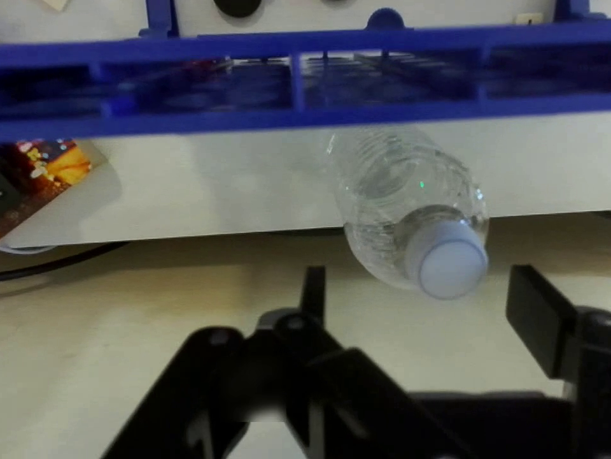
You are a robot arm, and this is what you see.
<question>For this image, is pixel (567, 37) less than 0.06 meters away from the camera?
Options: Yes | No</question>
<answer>No</answer>
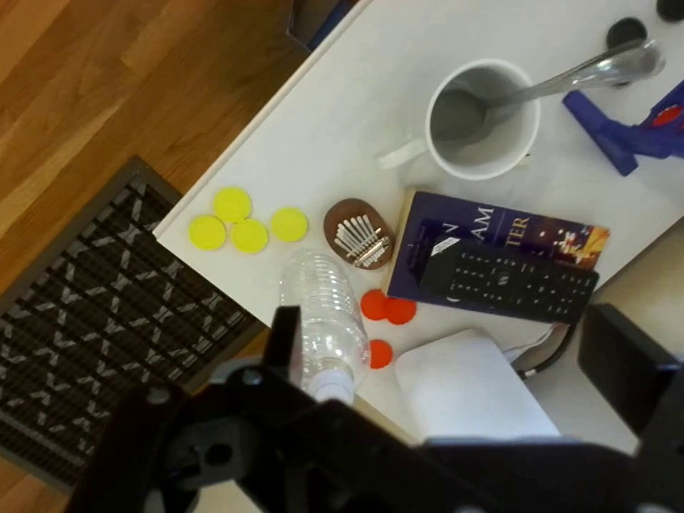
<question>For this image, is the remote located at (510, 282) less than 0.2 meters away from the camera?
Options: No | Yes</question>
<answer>No</answer>
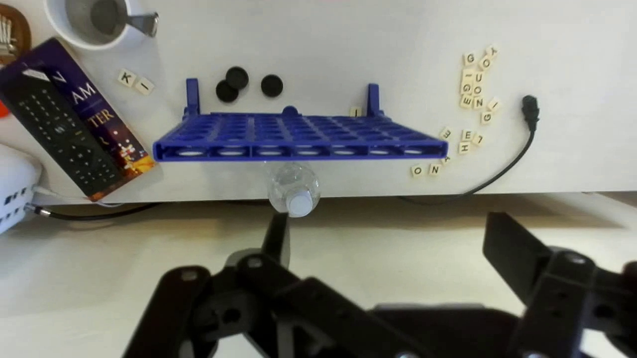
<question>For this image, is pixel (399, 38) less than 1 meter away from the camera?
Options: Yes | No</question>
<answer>Yes</answer>
